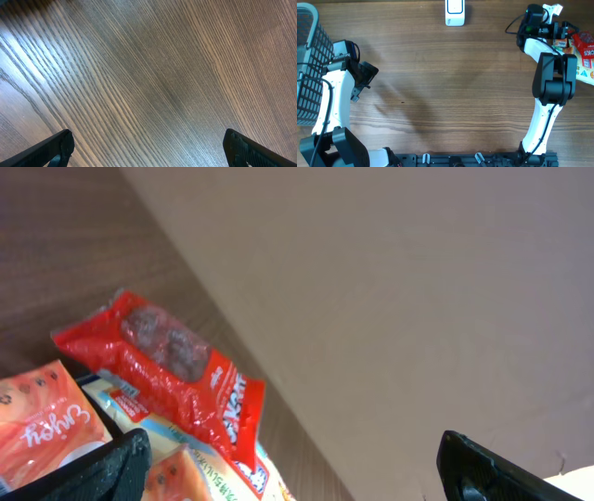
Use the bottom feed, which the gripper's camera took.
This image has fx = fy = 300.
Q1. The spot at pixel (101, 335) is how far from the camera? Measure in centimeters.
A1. 20.1 centimeters.

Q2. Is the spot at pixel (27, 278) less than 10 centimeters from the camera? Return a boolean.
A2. False

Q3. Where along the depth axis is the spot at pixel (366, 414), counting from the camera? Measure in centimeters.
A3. 48.7 centimeters.

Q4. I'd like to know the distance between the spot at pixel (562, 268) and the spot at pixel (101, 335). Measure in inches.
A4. 19.3 inches.

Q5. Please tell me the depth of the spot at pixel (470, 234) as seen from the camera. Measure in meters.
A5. 0.362 meters.

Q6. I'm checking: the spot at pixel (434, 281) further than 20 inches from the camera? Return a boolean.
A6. False

